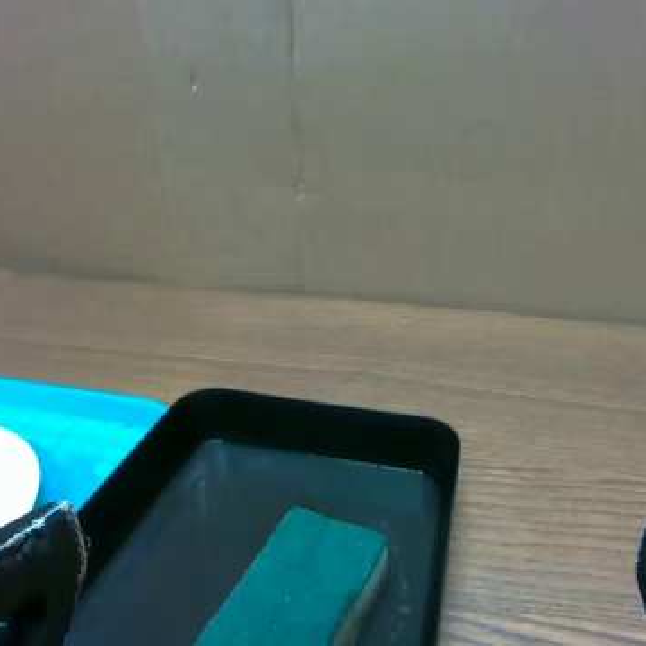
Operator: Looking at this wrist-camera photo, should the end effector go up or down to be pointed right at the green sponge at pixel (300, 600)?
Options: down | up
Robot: down
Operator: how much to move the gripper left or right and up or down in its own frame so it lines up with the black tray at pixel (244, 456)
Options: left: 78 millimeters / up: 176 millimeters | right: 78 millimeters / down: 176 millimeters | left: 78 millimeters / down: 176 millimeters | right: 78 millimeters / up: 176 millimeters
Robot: left: 78 millimeters / down: 176 millimeters
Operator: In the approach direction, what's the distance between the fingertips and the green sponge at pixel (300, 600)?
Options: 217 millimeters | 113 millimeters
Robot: 113 millimeters
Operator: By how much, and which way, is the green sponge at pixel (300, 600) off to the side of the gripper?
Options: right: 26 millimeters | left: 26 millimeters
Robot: left: 26 millimeters
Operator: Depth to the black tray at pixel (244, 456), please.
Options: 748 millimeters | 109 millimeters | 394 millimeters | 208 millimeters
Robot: 394 millimeters
